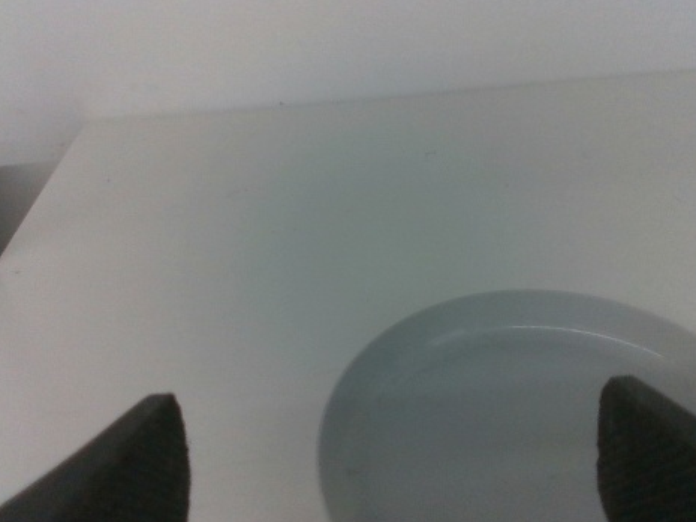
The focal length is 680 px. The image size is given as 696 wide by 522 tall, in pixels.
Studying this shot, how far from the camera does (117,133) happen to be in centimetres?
59.9

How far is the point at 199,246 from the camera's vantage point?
434 millimetres

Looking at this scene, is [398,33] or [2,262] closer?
[2,262]

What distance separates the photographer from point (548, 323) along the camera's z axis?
32.8cm

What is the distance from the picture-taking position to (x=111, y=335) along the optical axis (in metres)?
0.37

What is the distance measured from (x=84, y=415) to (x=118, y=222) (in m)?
0.18

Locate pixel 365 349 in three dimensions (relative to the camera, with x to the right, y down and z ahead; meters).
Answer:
(0.008, 0.040, 0.308)

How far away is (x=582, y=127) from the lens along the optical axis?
0.53m

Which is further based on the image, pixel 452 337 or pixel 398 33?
pixel 398 33

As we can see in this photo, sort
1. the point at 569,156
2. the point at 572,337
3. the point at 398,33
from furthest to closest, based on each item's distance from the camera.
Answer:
the point at 398,33 → the point at 569,156 → the point at 572,337

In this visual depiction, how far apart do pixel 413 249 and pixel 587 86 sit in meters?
0.30

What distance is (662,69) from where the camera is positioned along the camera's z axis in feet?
1.97

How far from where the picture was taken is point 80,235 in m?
0.46

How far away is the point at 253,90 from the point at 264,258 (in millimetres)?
242

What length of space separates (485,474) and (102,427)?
0.563 ft

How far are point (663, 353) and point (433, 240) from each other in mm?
152

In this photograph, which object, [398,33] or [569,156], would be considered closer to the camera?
[569,156]

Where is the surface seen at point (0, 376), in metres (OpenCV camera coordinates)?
(-0.173, 0.058, 0.349)

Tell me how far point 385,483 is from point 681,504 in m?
0.19

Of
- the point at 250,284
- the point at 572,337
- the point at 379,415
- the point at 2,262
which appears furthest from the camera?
the point at 2,262

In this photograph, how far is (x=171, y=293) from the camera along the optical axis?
1.292 feet

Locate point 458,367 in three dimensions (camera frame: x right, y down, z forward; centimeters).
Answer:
(5.3, 5.1, 32.1)

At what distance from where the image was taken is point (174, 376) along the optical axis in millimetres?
337
